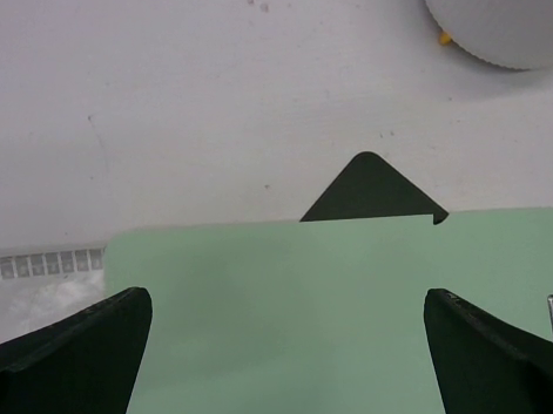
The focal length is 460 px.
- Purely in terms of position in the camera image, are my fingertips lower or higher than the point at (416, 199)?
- lower
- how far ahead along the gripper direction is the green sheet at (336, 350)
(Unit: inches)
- 1.8 in
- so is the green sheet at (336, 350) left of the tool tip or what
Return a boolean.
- false
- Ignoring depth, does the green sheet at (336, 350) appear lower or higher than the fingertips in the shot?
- lower
